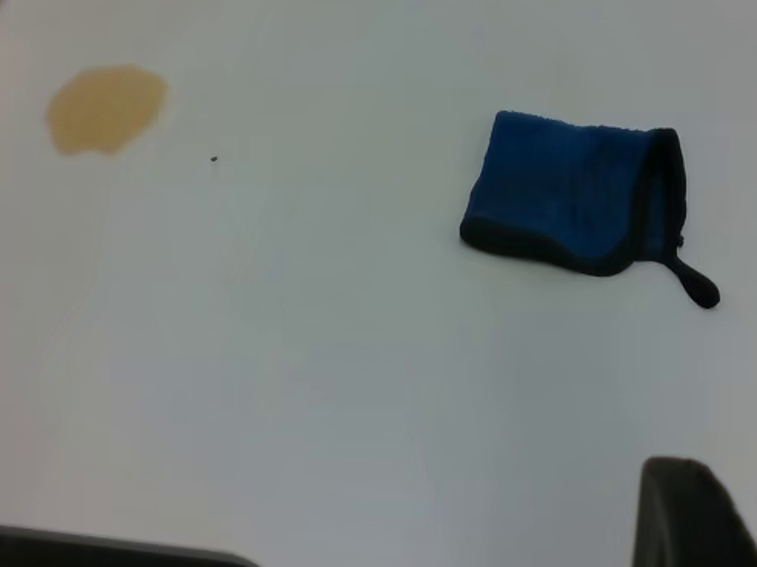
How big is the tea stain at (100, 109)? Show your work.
Actual span ≈ 7.2 cm
Endpoints: (48, 109), (159, 109)
Apparent span = 159 − 48 = 111 px
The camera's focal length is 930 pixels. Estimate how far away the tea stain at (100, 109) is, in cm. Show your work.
Depth = focal length × actual span ÷ apparent span = 930 × 7.2 ÷ 111 = 60.3 cm
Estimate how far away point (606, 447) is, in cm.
49.5
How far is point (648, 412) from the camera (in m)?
0.506
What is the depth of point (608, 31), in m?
0.660
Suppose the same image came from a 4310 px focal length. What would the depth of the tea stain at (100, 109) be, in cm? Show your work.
Depth = focal length × actual span ÷ apparent span = 4310 × 7.2 ÷ 111 = 279.6 cm
